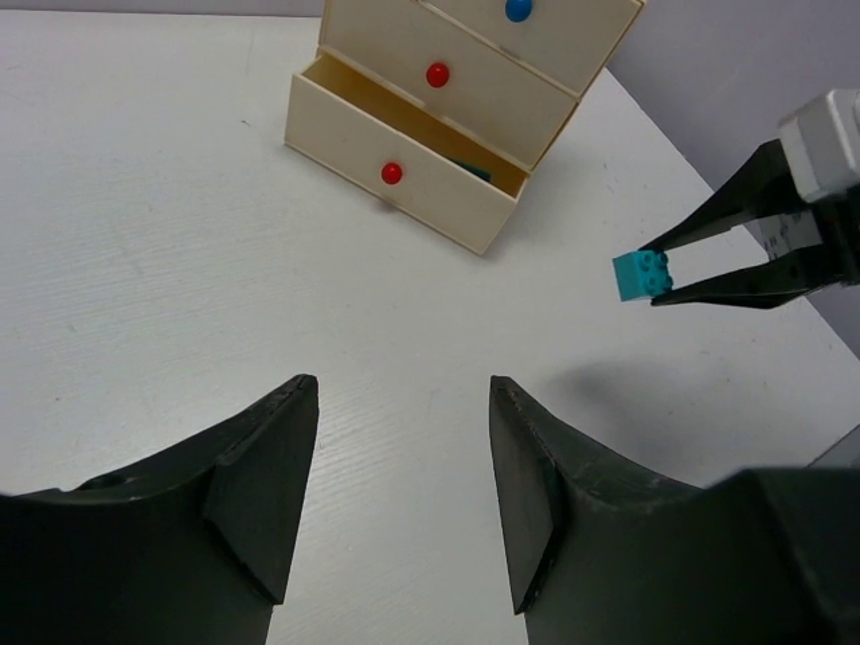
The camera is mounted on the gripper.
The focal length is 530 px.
Taken left-right from the claw, the drawer seen at [395, 40] is located 18 mm left.
The distance from the fingertips to the teal-blue lego seen at [642, 276] is 268 mm.
Ignoring sideways offset, the drawer seen at [395, 40] is ahead of the fingertips along the gripper's pointing direction by 385 mm.
